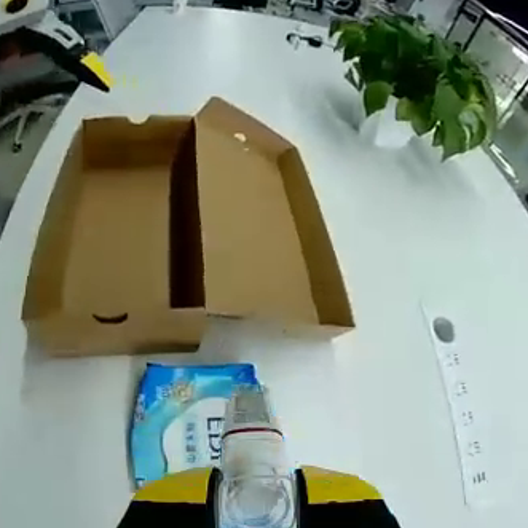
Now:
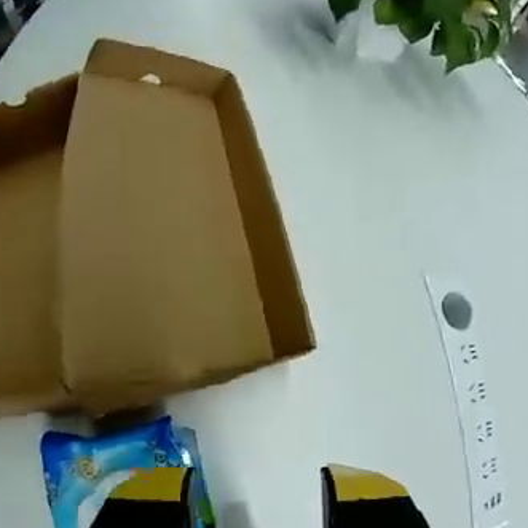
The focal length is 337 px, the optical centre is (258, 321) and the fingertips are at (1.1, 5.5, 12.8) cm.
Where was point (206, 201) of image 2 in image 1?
[279, 229]
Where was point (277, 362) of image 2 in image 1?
[330, 332]
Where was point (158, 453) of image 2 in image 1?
[243, 385]
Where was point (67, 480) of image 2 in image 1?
[158, 404]
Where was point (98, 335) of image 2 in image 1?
[222, 289]
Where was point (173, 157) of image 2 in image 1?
[257, 195]
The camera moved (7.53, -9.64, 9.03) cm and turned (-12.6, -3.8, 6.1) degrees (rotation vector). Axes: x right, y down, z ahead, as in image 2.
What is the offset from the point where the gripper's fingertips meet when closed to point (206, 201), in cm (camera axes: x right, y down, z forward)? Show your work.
Match in image 1: (279, 229)
Lens distortion: small
Corrected for the turn = (279, 229) rotated by (12.6, 3.8, -6.1) degrees = (289, 139)
Parallax in x = 289 - 206 = 83 px
Pixels from centre = 289 - 258 = 31 px
Depth = (focal length · move right - pixels from centre · move ahead) / parallax = (337 · 7.53 - 31 · 9.03) / 83 = (2537.61 - 279.93) / 83 = 2257.68 / 83 = 27.2 cm
Right of the camera ≈ -4.4 cm
Down from the camera ≈ -10.2 cm
Offset = (right, down, depth) - fingertips = (-4.4, -10.2, 27.2) - (1.1, 5.5, 12.8) = (-5.5, -15.7, 14.4) cm
Between the fingers? no
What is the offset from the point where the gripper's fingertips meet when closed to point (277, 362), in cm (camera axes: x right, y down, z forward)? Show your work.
Match in image 1: (330, 332)
Lens distortion: small
Corrected for the turn = (330, 332) rotated by (12.6, 3.8, -6.1) degrees = (352, 247)
Parallax in y = 247 - 362 = -115 px
Pixels from centre = 247 - 321 = -74 px
Depth = (focal length · move down - pixels from centre · move ahead) / parallax = (337 · (-9.64) - (-74) · 9.03) / (-115) = (-3248.68 - (-668.22)) / (-115) = -2580.46 / (-115) = 22.4 cm
Right of the camera = (x - centre x) · depth / focal length = (277 - 258) · 22.4 / 337 = 1.3 cm
Down from the camera = (y - centre y) · depth / focal length = (362 - 321) · 22.4 / 337 = 2.7 cm
Offset = (right, down, depth) - fingertips = (1.3, 2.7, 22.4) - (1.1, 5.5, 12.8) = (0.2, -2.8, 9.6) cm
Between the fingers? no
